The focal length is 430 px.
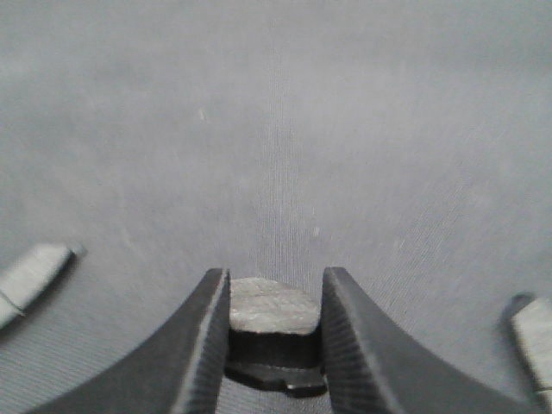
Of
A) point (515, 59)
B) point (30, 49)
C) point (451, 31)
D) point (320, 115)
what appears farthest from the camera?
point (30, 49)

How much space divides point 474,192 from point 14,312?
0.332 m

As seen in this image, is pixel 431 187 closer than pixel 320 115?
Yes

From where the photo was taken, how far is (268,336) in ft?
0.305

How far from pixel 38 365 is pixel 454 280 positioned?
0.874ft

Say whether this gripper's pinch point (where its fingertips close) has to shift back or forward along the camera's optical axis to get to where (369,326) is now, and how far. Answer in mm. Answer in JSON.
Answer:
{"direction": "back", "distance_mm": 35}

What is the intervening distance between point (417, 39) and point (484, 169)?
20.7 centimetres

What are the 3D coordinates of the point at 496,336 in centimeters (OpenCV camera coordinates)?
(13.0, 8.5, 25.2)

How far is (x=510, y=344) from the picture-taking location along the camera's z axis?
0.242 metres

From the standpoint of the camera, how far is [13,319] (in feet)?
0.899

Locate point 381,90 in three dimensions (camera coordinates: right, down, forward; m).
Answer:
(0.105, -0.100, 0.420)

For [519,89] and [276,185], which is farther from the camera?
[519,89]

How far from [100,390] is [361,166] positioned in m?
0.306

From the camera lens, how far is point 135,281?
0.297 metres

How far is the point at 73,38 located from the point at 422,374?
0.589 m

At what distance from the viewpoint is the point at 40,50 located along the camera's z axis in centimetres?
52.5

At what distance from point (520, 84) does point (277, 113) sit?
0.771ft

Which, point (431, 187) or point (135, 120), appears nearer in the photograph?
point (431, 187)

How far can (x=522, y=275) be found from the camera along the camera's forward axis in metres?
0.277

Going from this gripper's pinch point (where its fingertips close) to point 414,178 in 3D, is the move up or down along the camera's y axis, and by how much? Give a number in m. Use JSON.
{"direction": "up", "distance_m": 0.041}

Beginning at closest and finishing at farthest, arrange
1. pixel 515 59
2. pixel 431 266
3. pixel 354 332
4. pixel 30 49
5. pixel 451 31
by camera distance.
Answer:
pixel 354 332
pixel 431 266
pixel 515 59
pixel 451 31
pixel 30 49

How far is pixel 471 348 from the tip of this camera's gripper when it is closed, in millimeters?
182

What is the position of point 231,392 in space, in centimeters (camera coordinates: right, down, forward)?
(-2.1, 9.8, 21.0)

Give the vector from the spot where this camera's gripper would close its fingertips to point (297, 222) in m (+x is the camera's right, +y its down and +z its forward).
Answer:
(0.017, -0.008, 0.200)

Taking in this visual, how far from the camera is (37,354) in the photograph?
0.268 m

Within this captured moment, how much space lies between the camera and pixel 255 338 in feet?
0.265

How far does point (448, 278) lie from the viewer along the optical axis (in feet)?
0.918
